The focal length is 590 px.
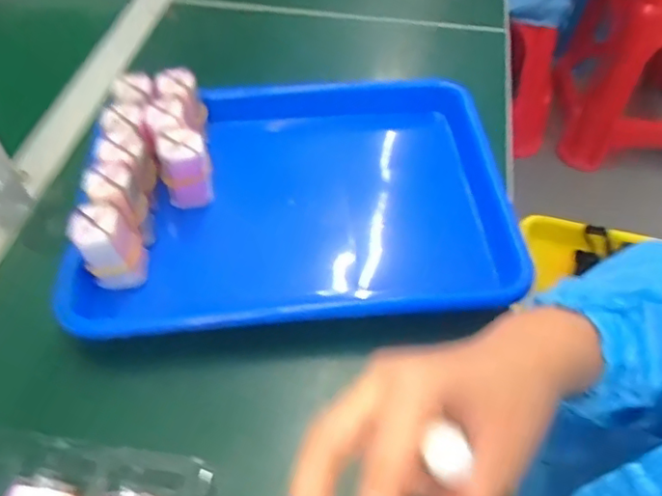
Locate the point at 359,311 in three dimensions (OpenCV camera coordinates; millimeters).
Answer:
(19, 42, 396)

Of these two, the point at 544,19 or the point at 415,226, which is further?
the point at 544,19

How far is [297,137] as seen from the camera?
53.0 centimetres

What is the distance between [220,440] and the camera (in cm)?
39.2

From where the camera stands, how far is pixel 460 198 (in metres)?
0.485

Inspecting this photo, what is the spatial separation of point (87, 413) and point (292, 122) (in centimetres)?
29.3

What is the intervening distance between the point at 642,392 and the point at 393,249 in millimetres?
205

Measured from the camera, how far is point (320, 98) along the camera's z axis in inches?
21.27

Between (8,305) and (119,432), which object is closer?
(119,432)

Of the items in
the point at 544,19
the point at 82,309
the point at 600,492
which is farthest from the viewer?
the point at 544,19

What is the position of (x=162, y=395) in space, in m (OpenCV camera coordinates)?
(-0.118, 0.103, 0.415)

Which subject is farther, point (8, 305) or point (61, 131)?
point (61, 131)

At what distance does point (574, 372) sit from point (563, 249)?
0.567m

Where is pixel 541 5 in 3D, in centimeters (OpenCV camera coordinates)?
(44.6, -51.3, 125.4)

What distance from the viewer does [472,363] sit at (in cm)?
26.0

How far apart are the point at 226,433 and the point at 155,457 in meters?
0.062

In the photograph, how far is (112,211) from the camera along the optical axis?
404 millimetres

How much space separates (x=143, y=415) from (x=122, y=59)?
0.472m

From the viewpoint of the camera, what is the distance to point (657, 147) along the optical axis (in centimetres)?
146.9

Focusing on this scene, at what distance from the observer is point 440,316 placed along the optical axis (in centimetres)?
40.5

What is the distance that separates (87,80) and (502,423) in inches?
26.60

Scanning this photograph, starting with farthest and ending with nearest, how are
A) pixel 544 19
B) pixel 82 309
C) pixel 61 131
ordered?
pixel 544 19 → pixel 61 131 → pixel 82 309

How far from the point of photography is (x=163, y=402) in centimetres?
41.2
